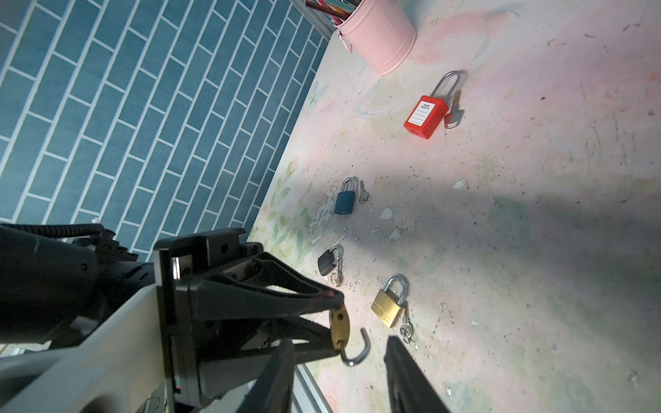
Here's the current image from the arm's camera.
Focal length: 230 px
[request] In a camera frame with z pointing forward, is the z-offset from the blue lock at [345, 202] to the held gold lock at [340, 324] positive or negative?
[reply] negative
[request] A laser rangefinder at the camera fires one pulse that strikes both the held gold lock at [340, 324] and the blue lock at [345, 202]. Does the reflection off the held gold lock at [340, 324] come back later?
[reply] no
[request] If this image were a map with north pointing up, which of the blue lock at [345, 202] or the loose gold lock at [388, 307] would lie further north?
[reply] the blue lock
